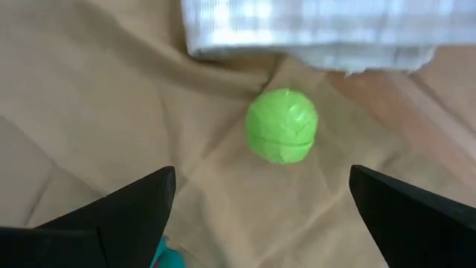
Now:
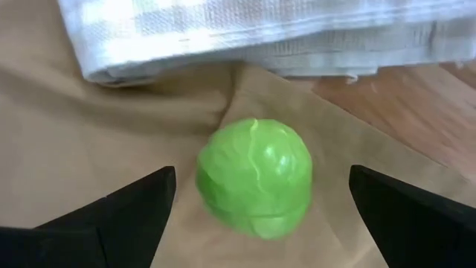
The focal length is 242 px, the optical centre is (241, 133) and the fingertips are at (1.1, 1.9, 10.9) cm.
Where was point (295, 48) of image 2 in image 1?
[317, 50]
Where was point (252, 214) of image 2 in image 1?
[281, 142]
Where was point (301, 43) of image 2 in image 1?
[321, 48]
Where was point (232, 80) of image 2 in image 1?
[275, 65]
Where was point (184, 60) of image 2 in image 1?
[254, 50]
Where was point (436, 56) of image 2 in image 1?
[398, 66]
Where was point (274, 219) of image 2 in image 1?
[293, 148]
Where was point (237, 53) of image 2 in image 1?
[284, 49]
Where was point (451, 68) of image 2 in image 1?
[405, 73]
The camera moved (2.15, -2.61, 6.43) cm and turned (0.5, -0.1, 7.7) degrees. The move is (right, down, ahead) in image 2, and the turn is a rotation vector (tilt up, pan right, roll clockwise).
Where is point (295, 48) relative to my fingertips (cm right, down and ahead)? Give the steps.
Match in image 1: (317, 50)
Lens distortion: small
With the camera's turn undone = (317, 50) rotated by (-0.5, 0.1, -7.7) degrees = (306, 43)
Parallax in x = 306 - 295 = 11 px
Pixels from centre = 306 - 241 = 65 px
Depth = (focal length · move right - pixels from centre · move ahead) / parallax = (242 · 2.15 - 65 · 6.43) / 11 = (520.3 - 417.95) / 11 = 102.35 / 11 = 9.3 cm
Right of the camera = (x - centre x) · depth / focal length = (295 - 241) · 9.3 / 242 = 2.1 cm
Down from the camera = (y - centre y) · depth / focal length = (48 - 133) · 9.3 / 242 = -3.3 cm
Offset = (right, down, depth) - fingertips = (2.1, -3.3, 9.3) - (1.1, 1.9, 10.9) = (1.0, -5.2, -1.6) cm
Between the fingers? no
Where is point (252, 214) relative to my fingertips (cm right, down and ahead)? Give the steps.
Match in image 1: (281, 142)
Lens distortion: small
With the camera's turn undone = (281, 142) rotated by (-0.5, 0.1, -7.7) degrees = (282, 139)
Parallax in y = 139 - 214 = -75 px
Pixels from centre = 139 - 133 = 6 px
Depth = (focal length · move down - pixels from centre · move ahead) / parallax = (242 · (-2.61) - 6 · 6.43) / (-75) = (-631.62 - 38.58) / (-75) = -670.2 / (-75) = 8.9 cm
Right of the camera = (x - centre x) · depth / focal length = (252 - 241) · 8.9 / 242 = 0.4 cm
Down from the camera = (y - centre y) · depth / focal length = (214 - 133) · 8.9 / 242 = 3.0 cm
Offset = (right, down, depth) - fingertips = (0.4, 3.0, 8.9) - (1.1, 1.9, 10.9) = (-0.7, 1.1, -2.0) cm
Between the fingers? yes
